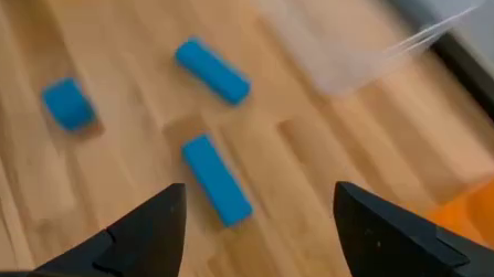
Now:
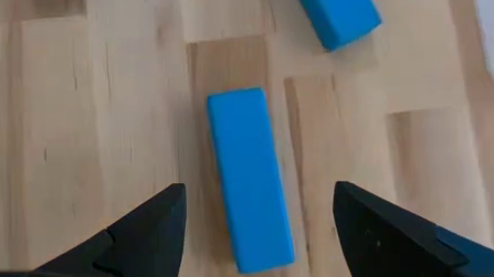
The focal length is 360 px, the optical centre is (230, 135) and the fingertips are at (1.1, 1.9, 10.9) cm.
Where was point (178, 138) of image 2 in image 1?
[172, 176]
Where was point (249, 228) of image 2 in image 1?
[223, 199]
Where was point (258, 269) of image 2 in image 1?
[236, 220]
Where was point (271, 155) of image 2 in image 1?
[223, 165]
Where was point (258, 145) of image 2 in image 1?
[214, 160]
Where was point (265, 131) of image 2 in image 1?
[215, 152]
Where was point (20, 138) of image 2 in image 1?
[90, 206]
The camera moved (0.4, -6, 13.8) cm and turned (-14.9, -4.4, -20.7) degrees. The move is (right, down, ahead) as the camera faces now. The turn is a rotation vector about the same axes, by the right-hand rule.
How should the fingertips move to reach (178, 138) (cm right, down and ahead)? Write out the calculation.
In image 1: (172, 176)
Lens distortion: small
With the camera's turn undone = (172, 176) rotated by (14.9, 4.4, 20.7) degrees = (205, 66)
Disparity in y = 66 − 138 = -72 px
Pixels from centre = 66 − 135 = -69 px
Depth = (focal length × move down − pixels from centre × move ahead) ÷ disparity = (360 × (-6) − (-69) × 13.8) ÷ (-72) = (-2160 − (-952.2)) ÷ (-72) = -1207.8 ÷ (-72) = 16.8 cm
Right of the camera = (x − centre x) × depth ÷ focal length = (178 − 230) × 16.8 ÷ 360 = -2.4 cm
Down from the camera = (y − centre y) × depth ÷ focal length = (138 − 135) × 16.8 ÷ 360 = 0.1 cm
From the fingertips = (right, down, depth) − fingertips = (-2.4, 0.1, 16.8) − (1.1, 1.9, 10.9) = (-3.5, -1.8, 5.9) cm
Would the fingertips close on that exact spot? no
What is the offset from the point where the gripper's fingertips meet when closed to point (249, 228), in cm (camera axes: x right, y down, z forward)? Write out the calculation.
In image 1: (223, 199)
Lens distortion: small
With the camera's turn undone = (223, 199) rotated by (14.9, 4.4, 20.7) degrees = (245, 105)
Disparity in y = 105 − 228 = -123 px
Pixels from centre = 105 − 135 = -30 px
Depth = (focal length × move down − pixels from centre × move ahead) ÷ disparity = (360 × (-6) − (-30) × 13.8) ÷ (-123) = (-2160 − (-414)) ÷ (-123) = -1746 ÷ (-123) = 14.2 cm
Right of the camera = (x − centre x) × depth ÷ focal length = (249 − 230) × 14.2 ÷ 360 = 0.7 cm
Down from the camera = (y − centre y) × depth ÷ focal length = (228 − 135) × 14.2 ÷ 360 = 3.7 cm
From the fingertips = (right, down, depth) − fingertips = (0.7, 3.7, 14.2) − (1.1, 1.9, 10.9) = (-0.4, 1.8, 3.3) cm
Would the fingertips close on that exact spot? no
